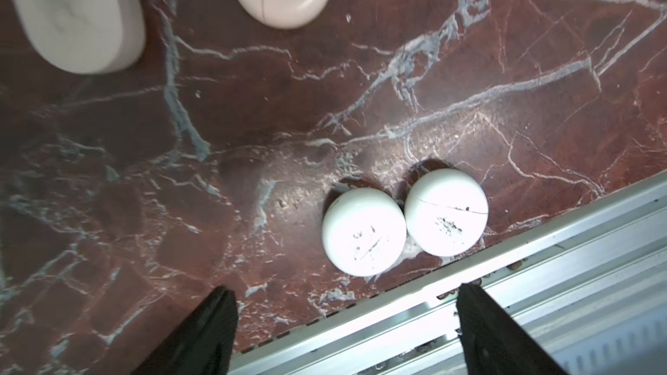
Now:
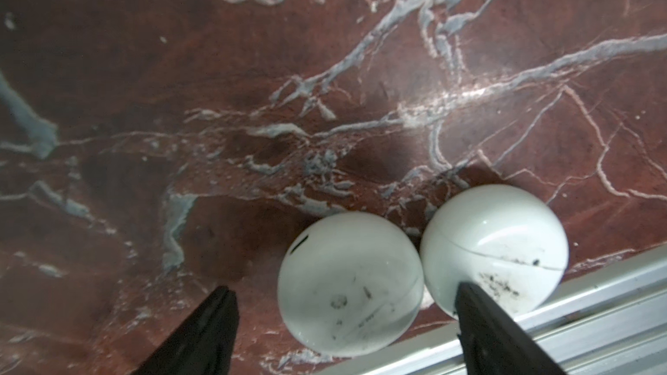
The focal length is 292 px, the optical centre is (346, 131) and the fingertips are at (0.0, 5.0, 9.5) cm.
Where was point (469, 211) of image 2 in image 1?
[428, 182]
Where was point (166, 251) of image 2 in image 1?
[257, 216]
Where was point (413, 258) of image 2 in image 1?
[399, 214]
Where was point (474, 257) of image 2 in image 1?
[432, 206]
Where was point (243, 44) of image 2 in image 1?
[304, 99]
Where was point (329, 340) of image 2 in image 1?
[352, 260]
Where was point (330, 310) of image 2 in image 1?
[352, 239]
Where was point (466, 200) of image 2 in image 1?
[427, 177]
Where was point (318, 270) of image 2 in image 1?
[345, 216]
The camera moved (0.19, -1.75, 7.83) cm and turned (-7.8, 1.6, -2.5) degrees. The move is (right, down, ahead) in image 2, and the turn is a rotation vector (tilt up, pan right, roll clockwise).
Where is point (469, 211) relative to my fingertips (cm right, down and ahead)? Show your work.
Same point in image 1: (428, 182)
Lens distortion: small
Without the rotation = (428, 182) rotated by (7.8, -1.6, 2.5) degrees = (417, 145)
Shift in y = 145 − 211 = -66 px
Pixels from centre = 145 − 131 = 14 px
Depth = (focal length × move down − pixels from centre × move ahead) / shift = (292 × (-1.75) − 14 × 7.83) / (-66) = (-511 − 109.62) / (-66) = -620.62 / (-66) = 9.4 cm
Right of the camera ≈ 4.0 cm
Down from the camera ≈ 2.4 cm
From the fingertips = (right, down, depth) − fingertips = (4.0, 2.4, 9.4) − (0.0, 5.0, 9.5) = (4.0, -2.6, -0.1) cm
Would the fingertips close on that exact spot? no
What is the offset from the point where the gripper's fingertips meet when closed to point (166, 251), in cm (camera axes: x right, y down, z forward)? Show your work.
Same point in image 1: (257, 216)
Lens distortion: small
Without the rotation = (257, 216) rotated by (7.8, -1.6, 2.5) degrees = (248, 171)
Shift in x = 248 − 166 = 82 px
Pixels from centre = 248 − 346 = -98 px
Depth = (focal length × move right − pixels from centre × move ahead) / shift = (292 × 0.19 − (-98) × 7.83) / 82 = (55.48 − (-767.34)) / 82 = 822.82 / 82 = 10.0 cm
Right of the camera ≈ -6.2 cm
Down from the camera ≈ 3.9 cm
From the fingertips = (right, down, depth) − fingertips = (-6.2, 3.9, 10.0) − (0.0, 5.0, 9.5) = (-6.2, -1.1, 0.5) cm
Would the fingertips close on that exact spot? no
